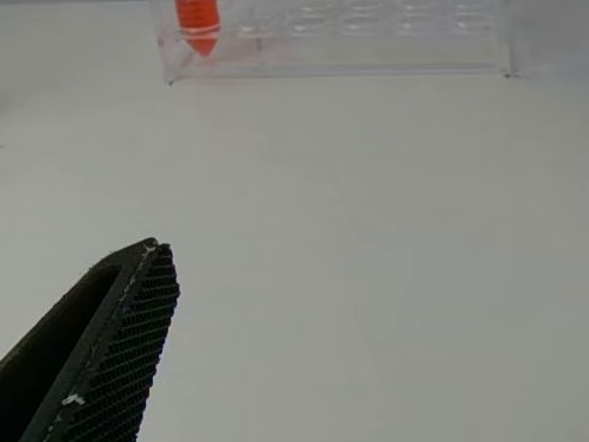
**Question:** For my depth test, please say which of the point at (0, 254) and the point at (165, 396) is the farther object.
**Answer:** I'd go with the point at (0, 254).

**Question:** In three-dimensional space, how far apart are the point at (0, 254) and the point at (338, 1)?
**Answer:** Somewhere around 12.4 inches.

**Question:** Need depth of the point at (574, 416) from the camera.
**Answer:** Roughly 10.6 inches from the viewpoint.

**Question:** In terms of distance to the camera, which is greater: the point at (447, 200) or the point at (338, 1)?
**Answer:** That's the point at (338, 1).

**Question:** How far into the scene is the point at (1, 138), counting from the camera?
**Answer:** Its depth is about 20.2 inches.

**Question:** Give me the depth of the point at (309, 175).
**Answer:** Around 17.1 inches.

**Question:** Please estimate how far the point at (309, 175) lies from the point at (574, 416).
**Answer:** Around 8.4 inches.

